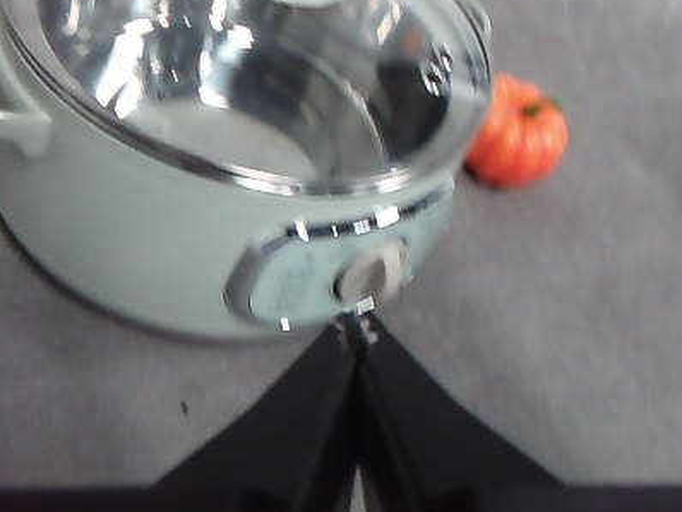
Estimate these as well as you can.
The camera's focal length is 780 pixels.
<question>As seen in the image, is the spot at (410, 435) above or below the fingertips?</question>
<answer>below</answer>
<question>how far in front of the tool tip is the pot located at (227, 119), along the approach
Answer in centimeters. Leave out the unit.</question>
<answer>37.0</answer>
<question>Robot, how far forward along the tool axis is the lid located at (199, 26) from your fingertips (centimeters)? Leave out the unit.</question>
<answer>36.1</answer>
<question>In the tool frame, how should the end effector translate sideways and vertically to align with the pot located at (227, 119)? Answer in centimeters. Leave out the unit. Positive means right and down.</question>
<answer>(-8.3, 6.7)</answer>
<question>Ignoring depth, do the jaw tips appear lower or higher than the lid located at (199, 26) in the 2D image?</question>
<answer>lower</answer>
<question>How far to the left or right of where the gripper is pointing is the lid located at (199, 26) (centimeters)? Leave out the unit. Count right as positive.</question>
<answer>-9.5</answer>
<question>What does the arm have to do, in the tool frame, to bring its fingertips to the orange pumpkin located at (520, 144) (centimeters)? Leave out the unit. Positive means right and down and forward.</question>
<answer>(11.3, 9.1, 39.2)</answer>
